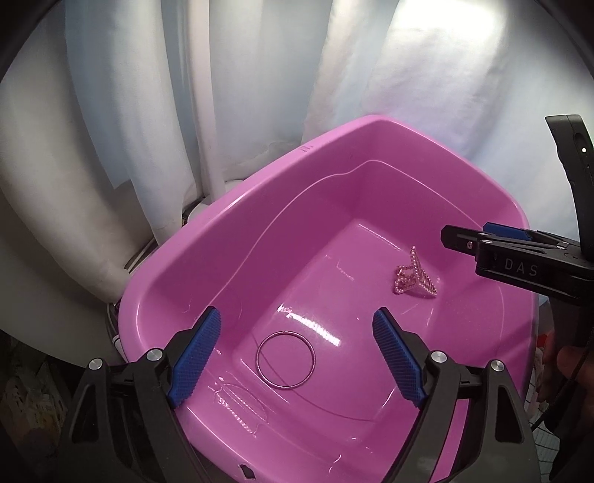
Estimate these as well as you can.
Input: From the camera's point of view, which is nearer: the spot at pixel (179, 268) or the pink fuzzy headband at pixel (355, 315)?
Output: not in view
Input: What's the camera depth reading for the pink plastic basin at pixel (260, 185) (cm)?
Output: 14.7 cm
